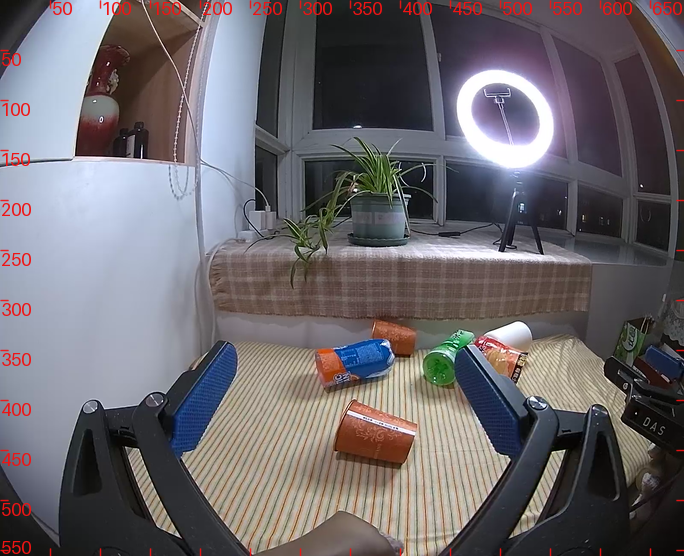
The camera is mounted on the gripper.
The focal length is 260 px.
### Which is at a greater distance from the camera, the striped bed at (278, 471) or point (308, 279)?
point (308, 279)

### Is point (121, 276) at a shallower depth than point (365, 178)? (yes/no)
Yes

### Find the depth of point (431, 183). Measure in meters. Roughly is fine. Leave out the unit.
1.15

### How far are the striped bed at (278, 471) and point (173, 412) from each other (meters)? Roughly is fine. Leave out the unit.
0.26

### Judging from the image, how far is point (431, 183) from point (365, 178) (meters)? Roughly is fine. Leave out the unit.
0.74

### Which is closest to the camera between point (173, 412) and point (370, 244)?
point (173, 412)

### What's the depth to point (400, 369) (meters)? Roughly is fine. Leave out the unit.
0.44

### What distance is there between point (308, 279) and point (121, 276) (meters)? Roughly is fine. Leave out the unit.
0.34

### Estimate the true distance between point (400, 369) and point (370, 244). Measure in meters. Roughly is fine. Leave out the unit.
0.26

